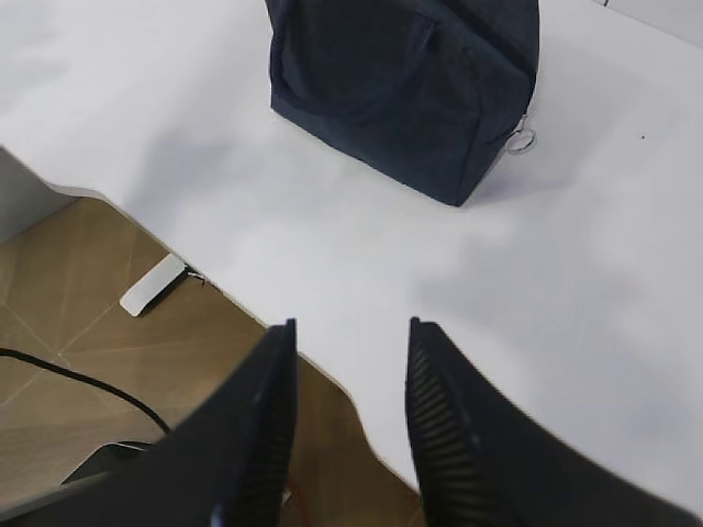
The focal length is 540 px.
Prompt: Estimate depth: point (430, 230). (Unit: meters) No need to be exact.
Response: Approximately 0.52 m.

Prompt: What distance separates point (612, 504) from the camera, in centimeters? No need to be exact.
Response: Around 6 cm.

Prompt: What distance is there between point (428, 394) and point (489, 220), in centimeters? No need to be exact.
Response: Around 45 cm, point to point.

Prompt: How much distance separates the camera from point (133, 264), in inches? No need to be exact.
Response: 56 in from the camera.

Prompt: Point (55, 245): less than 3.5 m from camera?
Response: yes

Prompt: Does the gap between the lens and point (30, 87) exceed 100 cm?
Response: no

